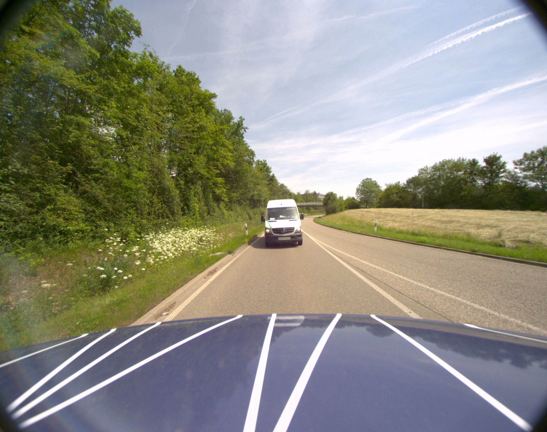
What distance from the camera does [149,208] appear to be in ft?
30.2

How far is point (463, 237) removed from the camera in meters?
9.48

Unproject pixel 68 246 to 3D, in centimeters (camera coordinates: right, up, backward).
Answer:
(-624, -85, -582)

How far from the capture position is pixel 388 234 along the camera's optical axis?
1295 centimetres

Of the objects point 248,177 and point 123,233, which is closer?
point 123,233

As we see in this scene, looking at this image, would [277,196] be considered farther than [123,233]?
Yes

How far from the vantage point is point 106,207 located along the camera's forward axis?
7151 millimetres

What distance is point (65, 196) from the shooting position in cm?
644

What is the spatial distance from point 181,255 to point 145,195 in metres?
3.50

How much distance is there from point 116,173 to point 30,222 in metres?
3.20

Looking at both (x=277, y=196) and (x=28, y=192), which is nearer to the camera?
(x=28, y=192)

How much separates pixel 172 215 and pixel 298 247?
7.25 meters

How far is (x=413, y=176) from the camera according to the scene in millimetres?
58235

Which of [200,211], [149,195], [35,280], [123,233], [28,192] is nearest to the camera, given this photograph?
[35,280]

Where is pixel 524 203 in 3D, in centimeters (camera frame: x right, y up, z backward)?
(4028, 242, -3096)

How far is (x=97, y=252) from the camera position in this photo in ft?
20.5

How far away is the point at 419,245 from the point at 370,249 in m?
2.37

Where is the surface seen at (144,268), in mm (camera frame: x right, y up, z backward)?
(-4262, -1637, -6269)

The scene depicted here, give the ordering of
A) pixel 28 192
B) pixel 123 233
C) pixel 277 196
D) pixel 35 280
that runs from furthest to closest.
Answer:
pixel 277 196 → pixel 123 233 → pixel 28 192 → pixel 35 280

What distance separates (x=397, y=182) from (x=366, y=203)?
17.6m

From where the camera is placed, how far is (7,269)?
14.3 ft

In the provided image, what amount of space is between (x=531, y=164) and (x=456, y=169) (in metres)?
10.8

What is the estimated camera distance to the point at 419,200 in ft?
175
